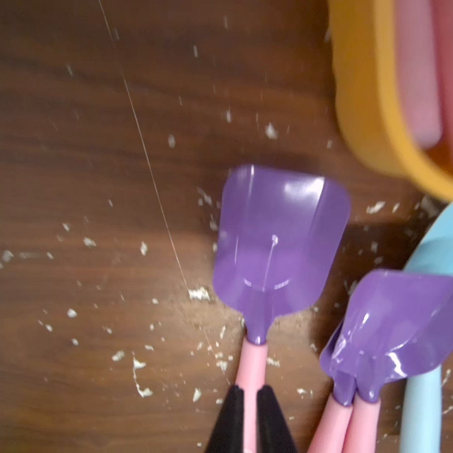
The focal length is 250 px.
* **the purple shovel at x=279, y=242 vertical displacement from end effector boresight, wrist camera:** 13mm up
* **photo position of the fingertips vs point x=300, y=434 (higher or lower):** higher
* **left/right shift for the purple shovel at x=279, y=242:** 21mm right
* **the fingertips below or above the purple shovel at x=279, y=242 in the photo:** below
